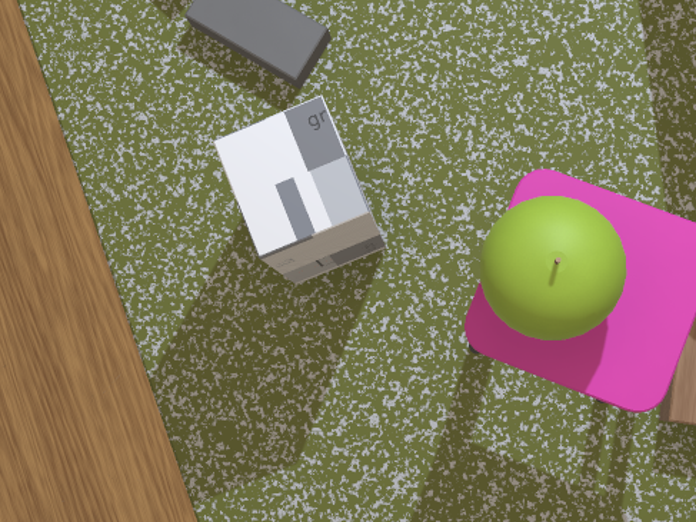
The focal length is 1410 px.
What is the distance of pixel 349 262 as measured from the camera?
96.3 centimetres

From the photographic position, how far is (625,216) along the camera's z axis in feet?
2.468

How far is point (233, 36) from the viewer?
0.955 m

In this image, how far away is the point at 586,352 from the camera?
2.450ft

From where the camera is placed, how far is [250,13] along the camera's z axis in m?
0.956

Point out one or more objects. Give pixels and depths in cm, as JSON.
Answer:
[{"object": "block", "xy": [257, 26], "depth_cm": 95.4}, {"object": "box", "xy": [299, 192], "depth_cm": 78.2}]

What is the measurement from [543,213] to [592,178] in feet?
0.898

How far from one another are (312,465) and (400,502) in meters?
0.064

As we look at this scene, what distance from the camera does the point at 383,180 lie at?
0.969m

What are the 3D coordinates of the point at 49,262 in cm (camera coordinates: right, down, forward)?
(-35.6, 0.2, 166.6)

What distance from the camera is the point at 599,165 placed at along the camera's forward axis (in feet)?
3.147

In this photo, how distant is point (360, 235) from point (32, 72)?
3.109 ft

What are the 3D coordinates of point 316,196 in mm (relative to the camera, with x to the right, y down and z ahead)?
(-17, -36, 781)

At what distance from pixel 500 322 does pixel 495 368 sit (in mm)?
204

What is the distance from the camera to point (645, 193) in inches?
37.60
